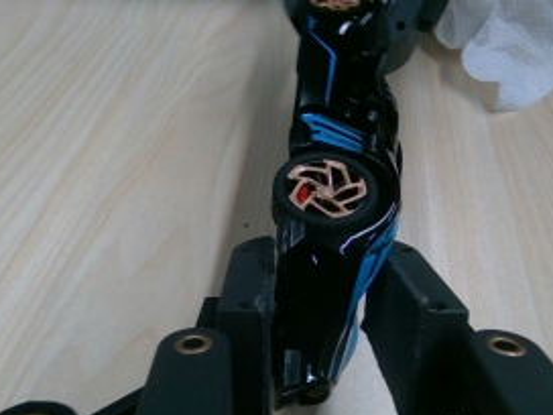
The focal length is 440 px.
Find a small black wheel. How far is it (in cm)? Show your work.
Position in the image: (326, 186)
Endpoints: (273, 192), (377, 192)
Size in pixels = 377 - 273 = 104 px
Physical size ≈ 2.0 cm
Depth = focal length * physical size / size in pixels = 440 * 2.0 / 104 = 8.5 cm
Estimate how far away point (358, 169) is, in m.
0.088
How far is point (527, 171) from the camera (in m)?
0.201
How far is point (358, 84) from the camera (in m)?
0.115
